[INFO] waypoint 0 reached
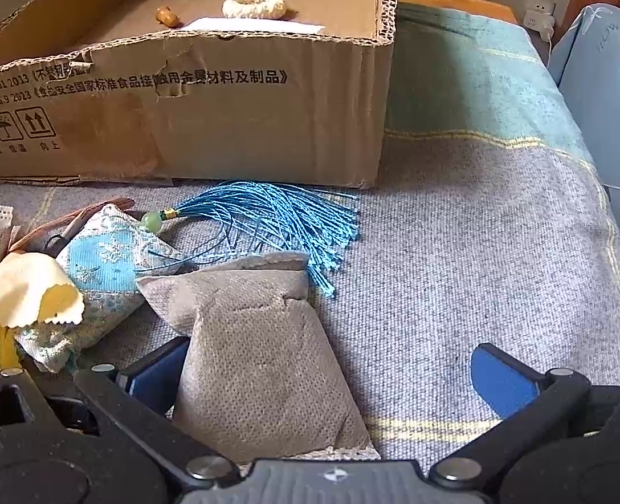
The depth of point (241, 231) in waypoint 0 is 186 mm.
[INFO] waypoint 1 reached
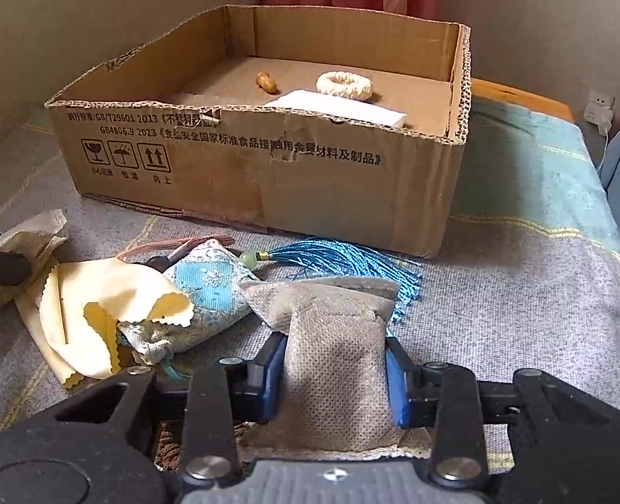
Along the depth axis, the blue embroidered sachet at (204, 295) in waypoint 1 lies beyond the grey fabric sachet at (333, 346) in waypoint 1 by 67 mm.
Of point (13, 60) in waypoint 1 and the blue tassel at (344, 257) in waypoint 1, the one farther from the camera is point (13, 60) in waypoint 1.
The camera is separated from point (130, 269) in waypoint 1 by 199 mm.
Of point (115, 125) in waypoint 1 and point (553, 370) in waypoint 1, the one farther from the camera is point (115, 125) in waypoint 1.
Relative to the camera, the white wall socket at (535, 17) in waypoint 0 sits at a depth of 954 mm.
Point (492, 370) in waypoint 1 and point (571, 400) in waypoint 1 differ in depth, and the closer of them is point (571, 400) in waypoint 1.
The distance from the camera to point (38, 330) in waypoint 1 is 197 mm.
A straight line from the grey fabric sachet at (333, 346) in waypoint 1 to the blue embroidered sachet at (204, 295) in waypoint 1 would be 88 mm long.
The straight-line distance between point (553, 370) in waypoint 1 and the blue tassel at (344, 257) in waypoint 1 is 126 mm.
